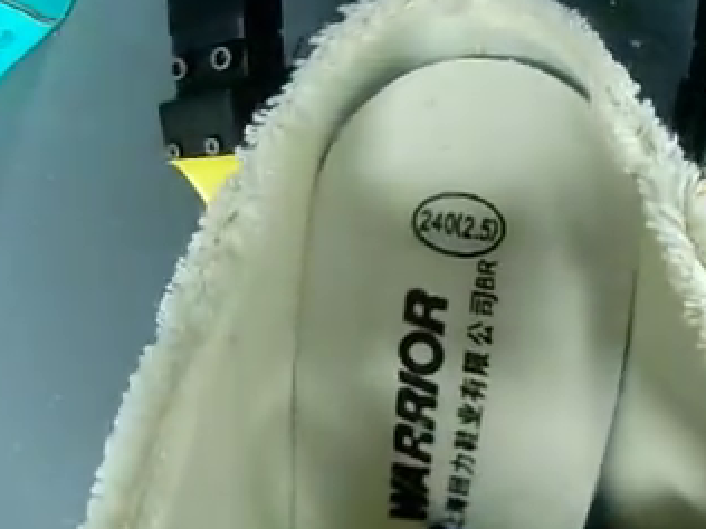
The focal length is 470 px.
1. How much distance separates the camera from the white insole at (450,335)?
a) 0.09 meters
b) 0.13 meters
a
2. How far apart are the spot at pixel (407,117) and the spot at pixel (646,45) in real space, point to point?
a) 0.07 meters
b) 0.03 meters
a
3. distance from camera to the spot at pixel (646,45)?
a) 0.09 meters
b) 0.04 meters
a
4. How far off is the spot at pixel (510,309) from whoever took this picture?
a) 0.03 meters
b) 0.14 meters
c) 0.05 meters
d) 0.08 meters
d
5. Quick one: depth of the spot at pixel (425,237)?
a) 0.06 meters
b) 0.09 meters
b
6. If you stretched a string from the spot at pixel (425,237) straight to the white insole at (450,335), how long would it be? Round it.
0.02 meters
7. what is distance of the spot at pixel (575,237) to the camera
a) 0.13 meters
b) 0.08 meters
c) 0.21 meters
b
